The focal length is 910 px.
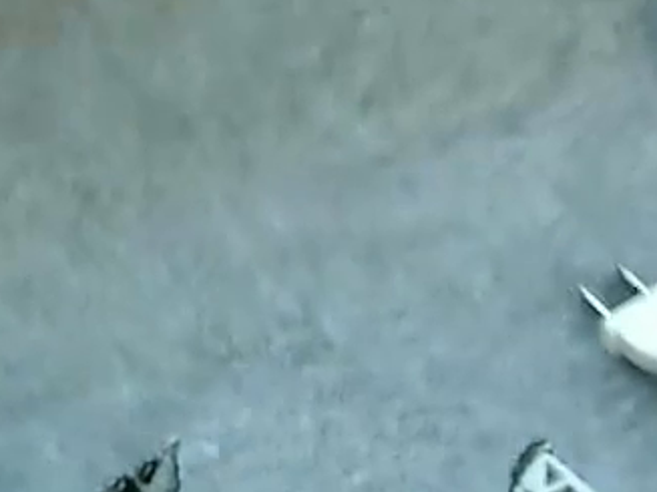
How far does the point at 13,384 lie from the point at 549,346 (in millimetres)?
167

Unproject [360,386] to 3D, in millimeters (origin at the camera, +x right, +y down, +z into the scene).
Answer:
(9, 41, 265)

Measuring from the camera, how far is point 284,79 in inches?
12.84

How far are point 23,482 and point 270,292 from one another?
0.10 meters

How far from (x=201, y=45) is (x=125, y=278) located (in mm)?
98

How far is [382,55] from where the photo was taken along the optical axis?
0.32m

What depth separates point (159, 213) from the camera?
309 mm

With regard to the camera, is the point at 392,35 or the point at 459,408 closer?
the point at 459,408

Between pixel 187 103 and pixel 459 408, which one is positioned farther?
pixel 187 103

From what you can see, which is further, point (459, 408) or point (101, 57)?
point (101, 57)

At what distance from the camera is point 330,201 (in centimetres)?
29.7

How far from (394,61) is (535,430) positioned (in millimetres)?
136

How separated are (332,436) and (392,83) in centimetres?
12.4

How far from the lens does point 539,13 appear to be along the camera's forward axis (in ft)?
1.04

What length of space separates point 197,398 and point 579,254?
11.9 centimetres

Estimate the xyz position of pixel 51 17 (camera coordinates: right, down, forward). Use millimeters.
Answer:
(-112, -93, 368)

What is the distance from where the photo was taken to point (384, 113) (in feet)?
1.02

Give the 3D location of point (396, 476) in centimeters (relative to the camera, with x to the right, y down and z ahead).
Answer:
(1.9, 6.4, 25.0)

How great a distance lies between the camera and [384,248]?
0.937 feet

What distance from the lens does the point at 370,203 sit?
11.58 inches

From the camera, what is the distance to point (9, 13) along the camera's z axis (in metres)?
0.38
